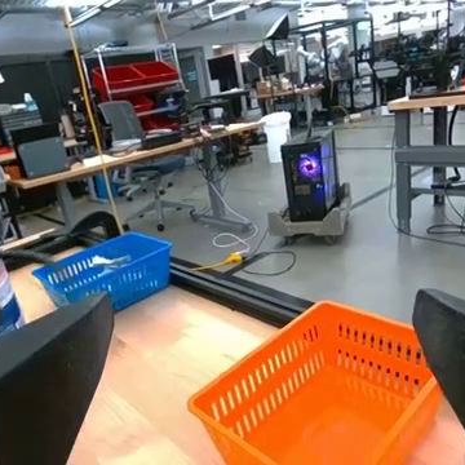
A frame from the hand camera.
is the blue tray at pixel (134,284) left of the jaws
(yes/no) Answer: Yes.
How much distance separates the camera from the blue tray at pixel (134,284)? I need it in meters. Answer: 0.520
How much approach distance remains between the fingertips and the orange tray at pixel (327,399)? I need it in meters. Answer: 0.160
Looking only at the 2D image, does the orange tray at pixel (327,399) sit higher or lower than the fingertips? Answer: Lower.
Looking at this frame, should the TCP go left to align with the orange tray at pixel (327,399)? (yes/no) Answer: No.
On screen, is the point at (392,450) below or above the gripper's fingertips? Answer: Below.
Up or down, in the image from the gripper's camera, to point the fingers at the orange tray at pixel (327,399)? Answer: down
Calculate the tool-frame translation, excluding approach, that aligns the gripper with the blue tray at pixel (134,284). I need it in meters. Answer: 0.120 to the left and 0.185 down
